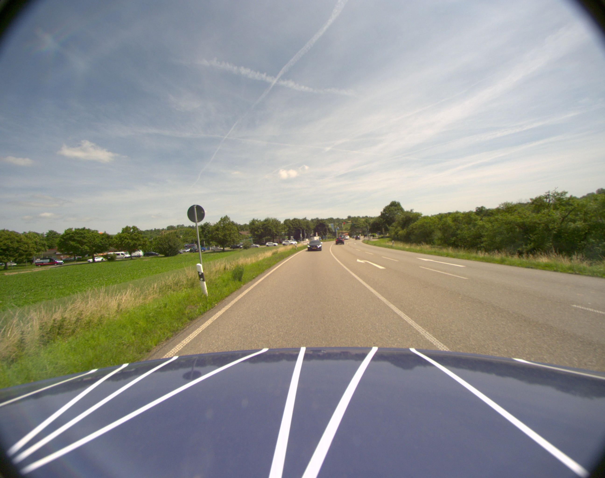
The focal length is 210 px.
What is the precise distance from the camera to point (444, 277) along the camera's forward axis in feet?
26.8

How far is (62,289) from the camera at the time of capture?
17878mm

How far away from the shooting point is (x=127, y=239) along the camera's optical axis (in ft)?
181

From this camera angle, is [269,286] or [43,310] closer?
[269,286]

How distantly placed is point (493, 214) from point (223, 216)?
6329 centimetres

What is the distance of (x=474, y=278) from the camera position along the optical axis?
315 inches

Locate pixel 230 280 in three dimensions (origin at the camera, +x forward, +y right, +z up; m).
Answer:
(7.88, -2.71, -1.45)

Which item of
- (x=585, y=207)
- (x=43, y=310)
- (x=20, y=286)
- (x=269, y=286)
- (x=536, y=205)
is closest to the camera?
(x=269, y=286)

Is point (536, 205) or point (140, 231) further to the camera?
point (140, 231)

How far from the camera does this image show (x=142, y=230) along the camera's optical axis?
58.9 m

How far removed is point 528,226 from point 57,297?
115 ft

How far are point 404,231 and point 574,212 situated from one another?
3546 centimetres

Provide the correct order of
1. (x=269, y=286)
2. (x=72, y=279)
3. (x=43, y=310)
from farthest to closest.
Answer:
(x=72, y=279) > (x=43, y=310) > (x=269, y=286)

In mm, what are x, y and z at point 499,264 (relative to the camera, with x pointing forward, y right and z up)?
(11077, 10201, -1188)

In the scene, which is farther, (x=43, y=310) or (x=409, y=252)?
(x=409, y=252)

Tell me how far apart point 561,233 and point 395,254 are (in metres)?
10.6

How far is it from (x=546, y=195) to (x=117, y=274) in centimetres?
4485

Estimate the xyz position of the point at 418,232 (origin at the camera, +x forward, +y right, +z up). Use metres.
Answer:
(36.88, 19.96, 1.53)

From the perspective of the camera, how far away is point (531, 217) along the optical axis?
15003 millimetres

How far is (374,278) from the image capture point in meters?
8.67

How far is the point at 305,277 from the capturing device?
9.27m

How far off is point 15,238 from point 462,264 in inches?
3459

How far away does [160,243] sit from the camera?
6092 centimetres
